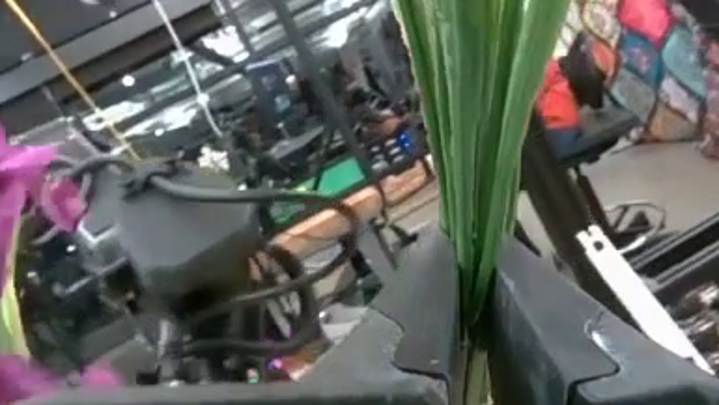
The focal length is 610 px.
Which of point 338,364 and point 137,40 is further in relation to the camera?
point 137,40

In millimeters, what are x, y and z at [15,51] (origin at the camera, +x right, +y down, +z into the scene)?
(-2329, -1037, 4256)

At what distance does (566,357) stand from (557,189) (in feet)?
1.586

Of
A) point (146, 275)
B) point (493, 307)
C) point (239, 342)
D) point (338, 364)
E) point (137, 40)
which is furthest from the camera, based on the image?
point (137, 40)

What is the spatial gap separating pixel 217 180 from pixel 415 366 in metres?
0.270

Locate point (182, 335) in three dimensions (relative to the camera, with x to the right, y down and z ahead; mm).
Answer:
(-87, 65, 315)

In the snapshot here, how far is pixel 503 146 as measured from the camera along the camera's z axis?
92 mm

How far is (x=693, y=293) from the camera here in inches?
21.16

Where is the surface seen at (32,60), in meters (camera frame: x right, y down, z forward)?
(-2.229, -0.980, 4.279)

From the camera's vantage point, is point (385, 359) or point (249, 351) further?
point (249, 351)

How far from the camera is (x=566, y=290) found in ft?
0.261

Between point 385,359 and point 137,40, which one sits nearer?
point 385,359

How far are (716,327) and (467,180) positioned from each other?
576mm

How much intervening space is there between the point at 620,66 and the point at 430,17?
336.8cm

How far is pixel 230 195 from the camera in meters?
0.308

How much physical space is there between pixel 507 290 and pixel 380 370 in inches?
1.03

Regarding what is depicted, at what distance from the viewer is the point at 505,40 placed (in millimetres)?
87

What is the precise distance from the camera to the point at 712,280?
0.535 metres

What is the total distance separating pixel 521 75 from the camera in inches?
3.47

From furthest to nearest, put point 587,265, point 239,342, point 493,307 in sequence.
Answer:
point 587,265 > point 239,342 > point 493,307

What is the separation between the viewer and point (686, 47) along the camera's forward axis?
8.312 ft

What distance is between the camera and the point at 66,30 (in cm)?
430.3

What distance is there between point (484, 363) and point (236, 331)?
251 mm
